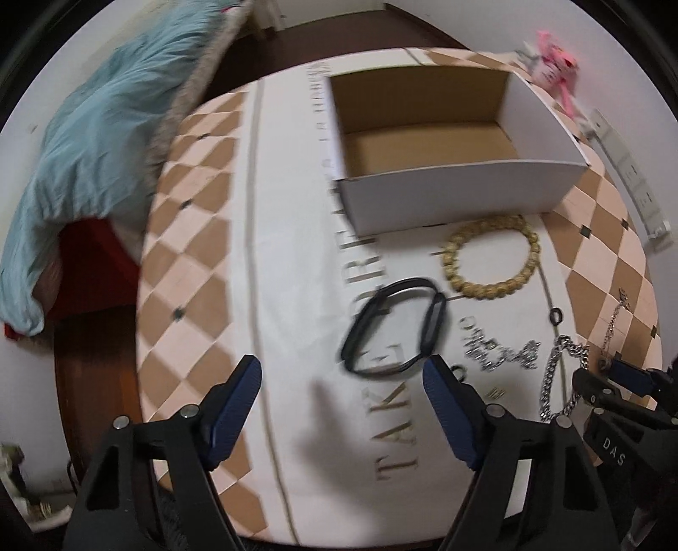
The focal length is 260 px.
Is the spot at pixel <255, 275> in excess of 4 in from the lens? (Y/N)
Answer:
Y
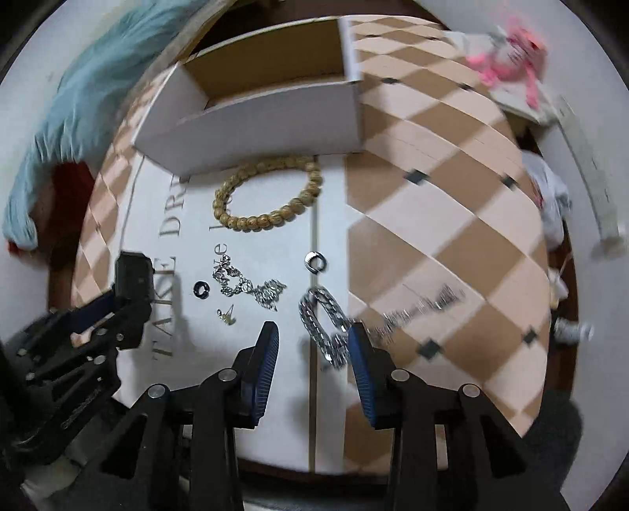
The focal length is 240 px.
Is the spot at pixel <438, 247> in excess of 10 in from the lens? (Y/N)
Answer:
N
